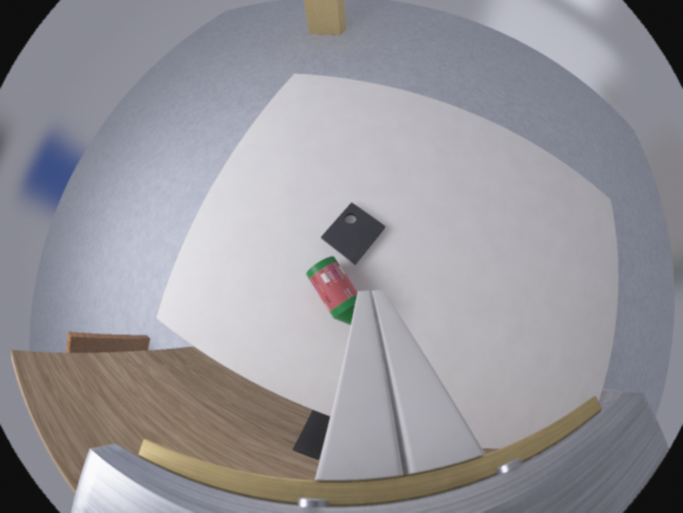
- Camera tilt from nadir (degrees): 15 deg
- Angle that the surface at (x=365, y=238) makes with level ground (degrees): 0 deg
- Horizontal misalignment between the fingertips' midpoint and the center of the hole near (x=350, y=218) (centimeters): 20 centimetres
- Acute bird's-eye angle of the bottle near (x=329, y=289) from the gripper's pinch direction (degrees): 59 deg
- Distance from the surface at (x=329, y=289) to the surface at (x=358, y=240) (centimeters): 13 centimetres
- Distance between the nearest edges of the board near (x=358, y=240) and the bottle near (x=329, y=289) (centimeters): 2 centimetres
